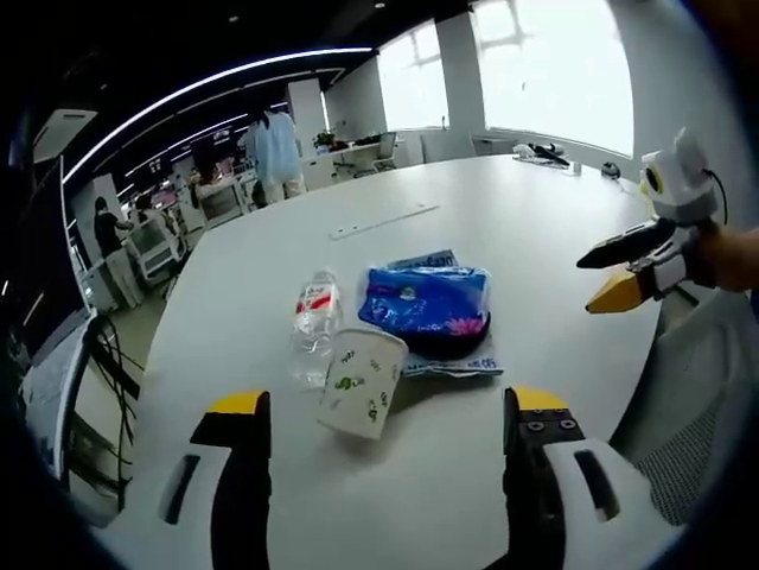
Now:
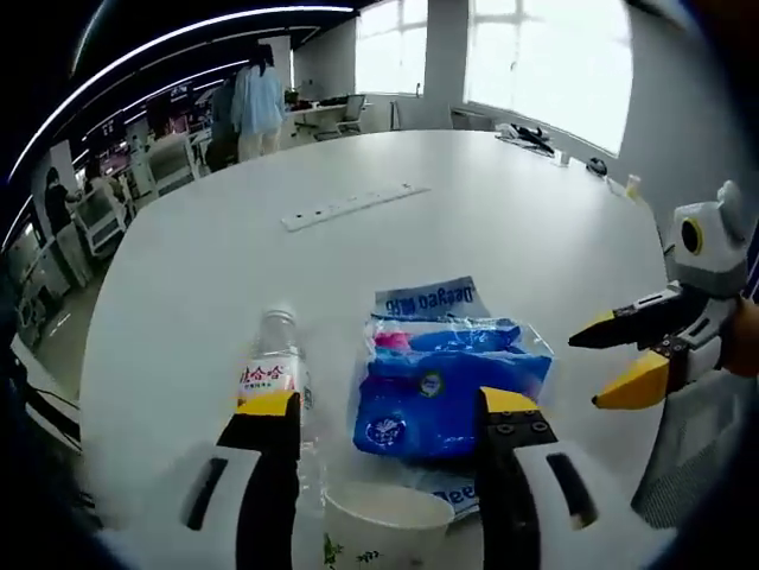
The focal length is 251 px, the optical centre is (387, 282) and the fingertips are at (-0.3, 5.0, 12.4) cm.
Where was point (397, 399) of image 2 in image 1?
[386, 300]
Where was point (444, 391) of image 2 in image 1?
[416, 297]
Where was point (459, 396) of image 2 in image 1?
[427, 300]
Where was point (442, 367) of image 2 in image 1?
[415, 283]
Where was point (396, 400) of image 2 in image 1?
[386, 300]
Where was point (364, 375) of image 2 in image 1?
[367, 283]
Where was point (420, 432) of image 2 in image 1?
[399, 316]
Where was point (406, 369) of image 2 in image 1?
[390, 283]
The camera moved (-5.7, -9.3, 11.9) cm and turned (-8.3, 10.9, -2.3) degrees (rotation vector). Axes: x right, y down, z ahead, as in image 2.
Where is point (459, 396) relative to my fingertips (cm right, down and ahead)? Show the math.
Match in image 1: (427, 300)
Lens distortion: too large to triangulate
Estimated depth: about 14.7 cm
Right of the camera: about 4.7 cm
Down from the camera: about 7.4 cm
From the fingertips = (right, down, depth) - fingertips = (4.7, 7.4, 14.7) - (-0.3, 5.0, 12.4) = (5.0, 2.4, 2.3) cm
Is that point where the fingertips would close? no
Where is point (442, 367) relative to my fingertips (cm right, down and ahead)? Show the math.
Match in image 1: (415, 283)
Lens distortion: small
Corrected for the turn = (415, 283) rotated by (8.3, -10.9, 2.3) degrees = (368, 247)
Disparity in y = 247 - 367 = -120 px
Pixels from centre = 247 - 282 = -35 px
Depth = (focal length * move down - pixels from centre * move ahead) / disparity = (251 * (-9.3) - (-35) * 11.9) / (-120) = (-2334.3 - (-416.5)) / (-120) = -1917.8 / (-120) = 16.0 cm
Right of the camera: about 3.7 cm
Down from the camera: about 5.7 cm
From the fingertips = (right, down, depth) - fingertips = (3.7, 5.7, 16.0) - (-0.3, 5.0, 12.4) = (4.0, 0.7, 3.6) cm
Is that point where the fingertips would close? no
